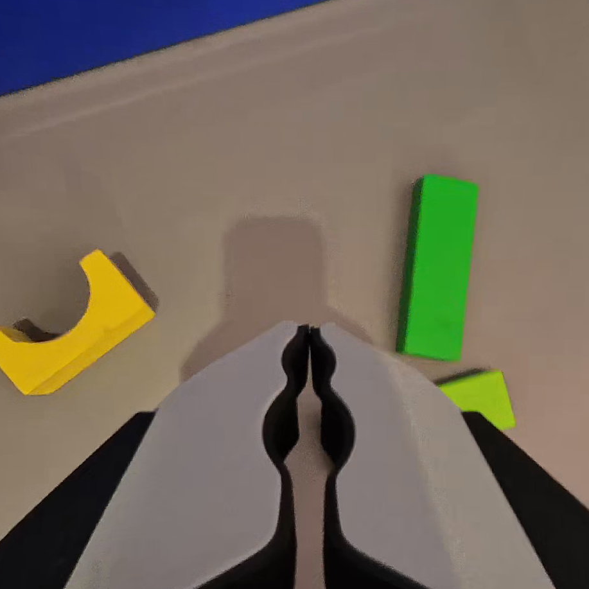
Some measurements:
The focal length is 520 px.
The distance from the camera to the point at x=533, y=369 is 26.5 centimetres.
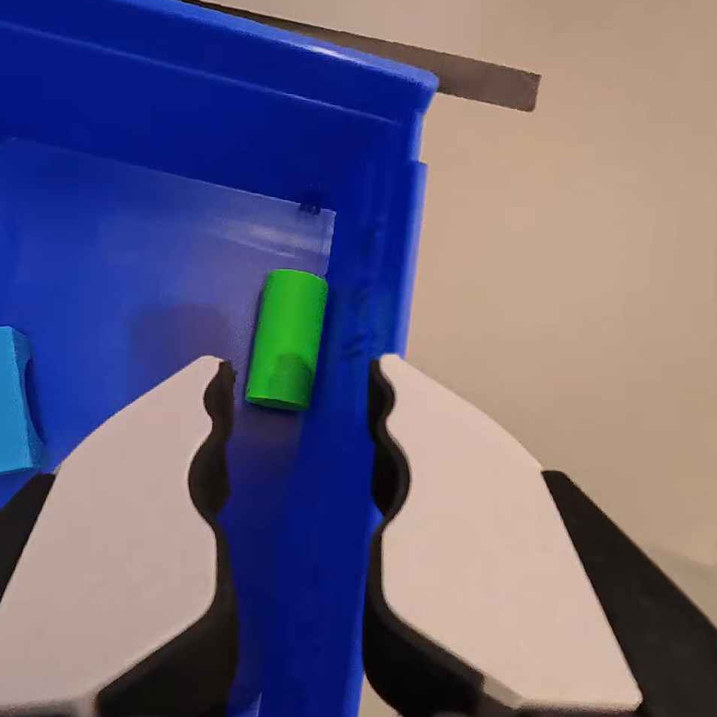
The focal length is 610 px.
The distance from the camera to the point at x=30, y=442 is 23.8 centimetres.
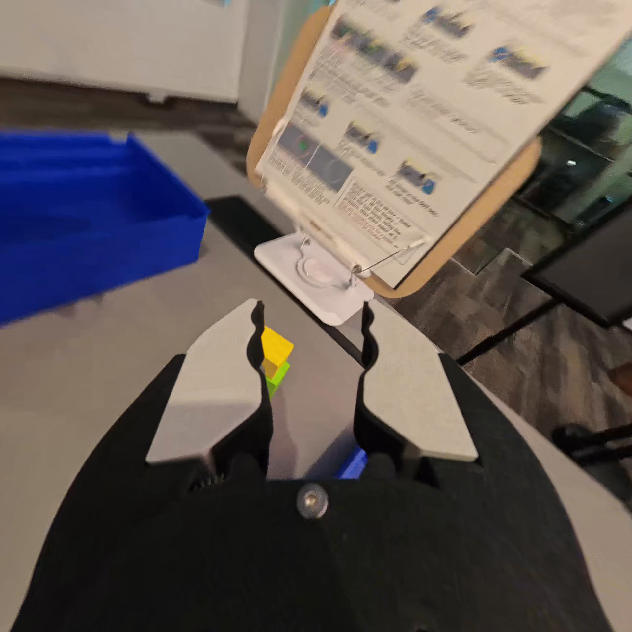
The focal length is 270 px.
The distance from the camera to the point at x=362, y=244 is 36.0 centimetres.
